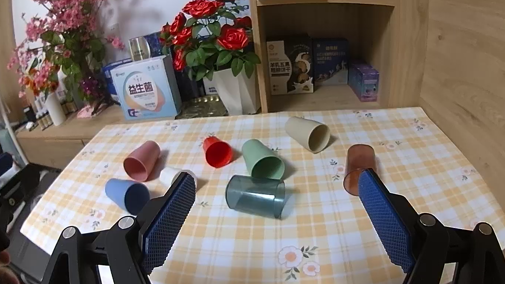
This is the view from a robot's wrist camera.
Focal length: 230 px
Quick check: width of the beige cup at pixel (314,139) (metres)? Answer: Around 0.061 metres, I'd say.
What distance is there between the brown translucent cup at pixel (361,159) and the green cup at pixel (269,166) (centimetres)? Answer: roughly 19.1 centimetres
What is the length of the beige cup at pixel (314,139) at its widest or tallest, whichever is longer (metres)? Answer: Best guess, 0.113 metres.
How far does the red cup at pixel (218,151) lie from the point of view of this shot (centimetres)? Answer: Roughly 51.3 centimetres from the viewpoint.
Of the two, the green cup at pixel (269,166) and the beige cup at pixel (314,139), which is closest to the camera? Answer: It looks like the green cup is nearer.
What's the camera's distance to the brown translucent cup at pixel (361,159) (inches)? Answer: Its depth is about 15.4 inches.
